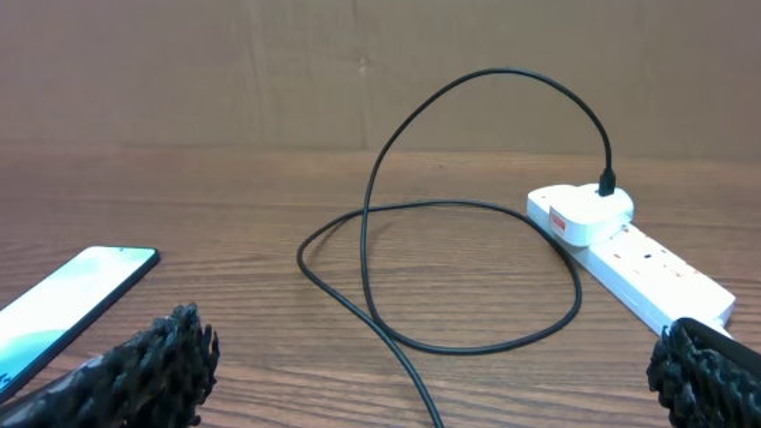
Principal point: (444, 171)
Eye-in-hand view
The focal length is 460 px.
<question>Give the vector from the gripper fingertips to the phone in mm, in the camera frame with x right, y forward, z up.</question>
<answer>(-303, 247, -78)</answer>
